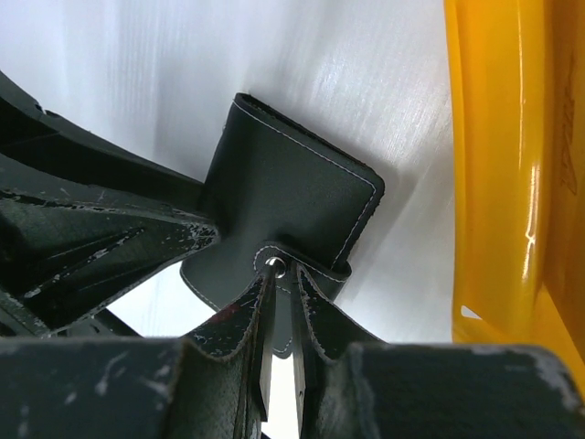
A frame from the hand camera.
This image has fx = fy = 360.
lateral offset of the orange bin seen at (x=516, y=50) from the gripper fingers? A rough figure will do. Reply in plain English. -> 2 inches to the right.
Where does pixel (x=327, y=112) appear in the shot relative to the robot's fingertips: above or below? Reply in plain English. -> In the shot, pixel (x=327, y=112) is above the robot's fingertips.
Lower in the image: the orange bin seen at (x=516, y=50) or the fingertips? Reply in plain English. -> The fingertips are lower in the image.
